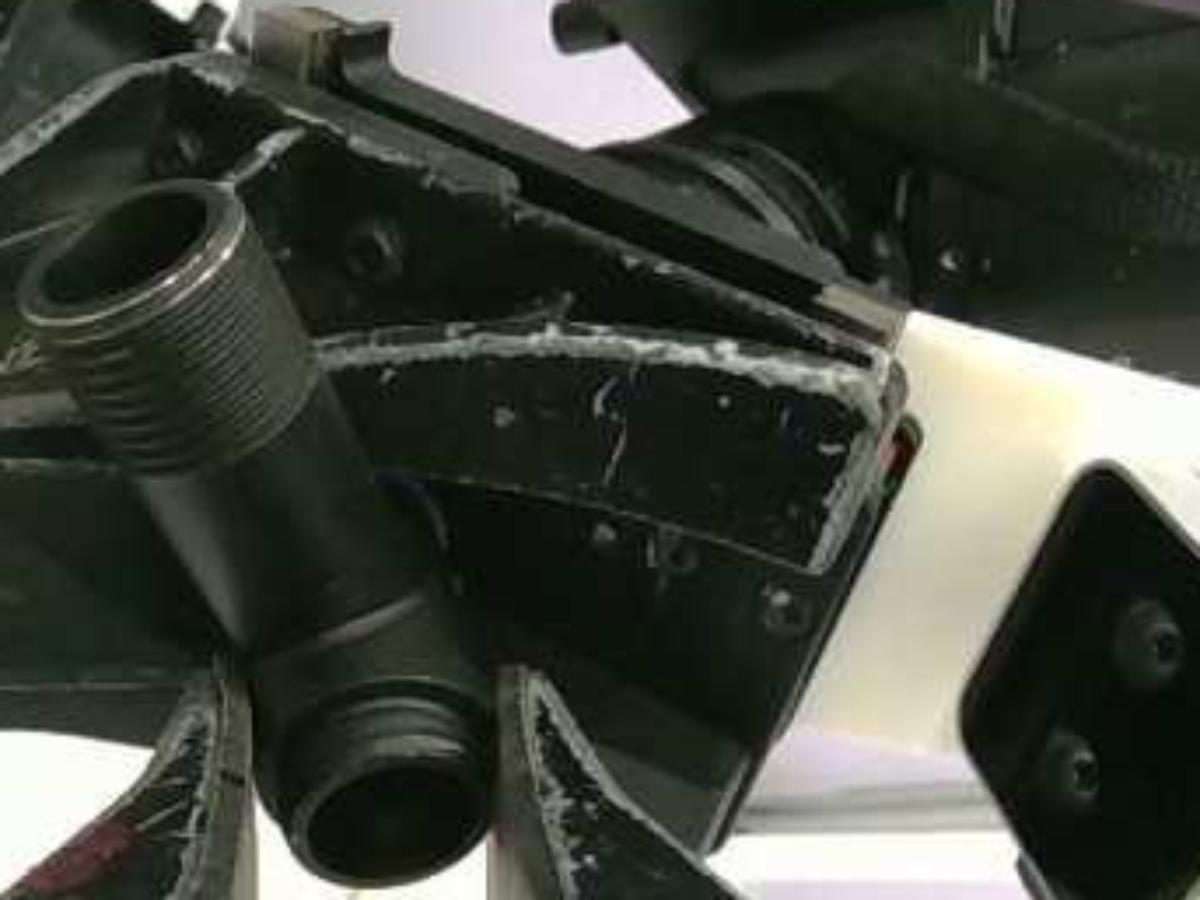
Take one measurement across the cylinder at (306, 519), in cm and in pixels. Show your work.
Real size ≈ 1.9 cm
Opposite edges: (192, 577), (377, 485)
Size in the image = √((377 − 192)² + (577 − 485)²) = 207 px
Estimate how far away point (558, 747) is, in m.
0.119
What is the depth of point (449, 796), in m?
0.107
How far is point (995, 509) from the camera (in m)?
0.157
